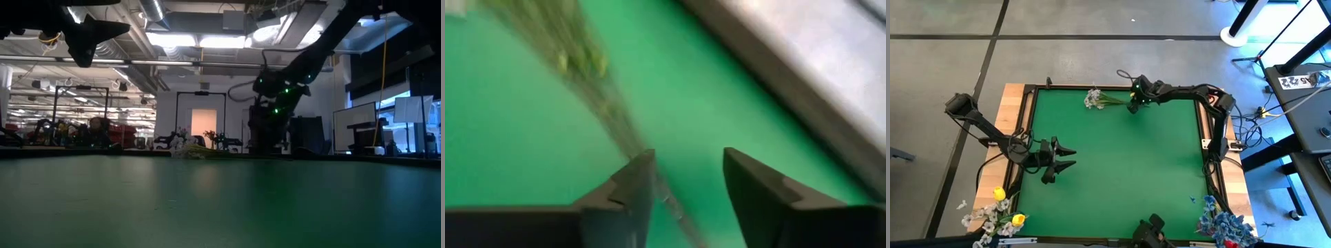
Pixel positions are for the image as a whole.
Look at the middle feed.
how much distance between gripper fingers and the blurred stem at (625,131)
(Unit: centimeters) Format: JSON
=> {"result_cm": 4}
